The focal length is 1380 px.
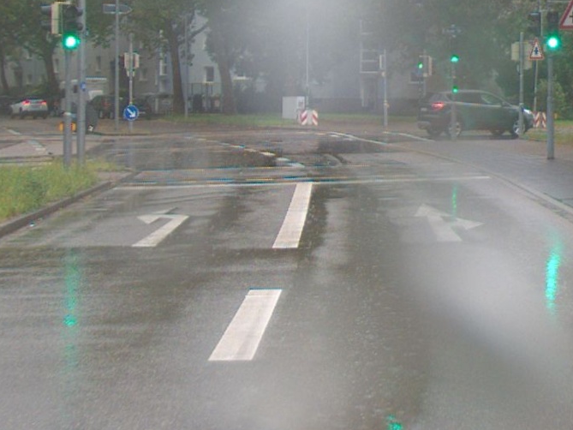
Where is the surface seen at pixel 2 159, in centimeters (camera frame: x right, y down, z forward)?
(-405, -78, 2069)

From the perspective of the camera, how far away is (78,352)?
8.77 m

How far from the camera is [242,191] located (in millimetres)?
22976

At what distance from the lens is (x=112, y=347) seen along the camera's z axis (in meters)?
8.86

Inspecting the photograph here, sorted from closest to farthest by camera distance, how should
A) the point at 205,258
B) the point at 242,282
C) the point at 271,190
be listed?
the point at 242,282, the point at 205,258, the point at 271,190

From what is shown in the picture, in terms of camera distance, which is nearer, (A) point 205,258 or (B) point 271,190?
(A) point 205,258

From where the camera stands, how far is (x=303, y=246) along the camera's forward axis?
46.9 ft

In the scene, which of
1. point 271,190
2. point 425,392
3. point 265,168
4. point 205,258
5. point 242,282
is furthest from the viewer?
point 265,168

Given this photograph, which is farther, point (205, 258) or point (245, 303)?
point (205, 258)

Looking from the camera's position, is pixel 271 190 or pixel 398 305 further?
pixel 271 190

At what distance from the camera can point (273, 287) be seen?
37.1ft

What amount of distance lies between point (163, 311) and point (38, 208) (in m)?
8.85

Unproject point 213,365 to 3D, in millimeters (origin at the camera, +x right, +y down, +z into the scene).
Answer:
(-402, 814, 8138)

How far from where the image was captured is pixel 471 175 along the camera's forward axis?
26.2 m

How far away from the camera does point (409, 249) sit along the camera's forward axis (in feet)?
45.5

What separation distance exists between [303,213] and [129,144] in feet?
138

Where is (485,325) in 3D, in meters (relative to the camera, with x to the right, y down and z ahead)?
(1.32, 0.71, 9.20)

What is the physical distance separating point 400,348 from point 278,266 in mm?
4122

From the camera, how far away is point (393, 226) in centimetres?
1640

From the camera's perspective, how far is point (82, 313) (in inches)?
408

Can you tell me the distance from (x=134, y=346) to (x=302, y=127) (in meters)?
58.1

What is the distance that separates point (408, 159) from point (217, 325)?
77.0 feet

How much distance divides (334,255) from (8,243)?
3.85m
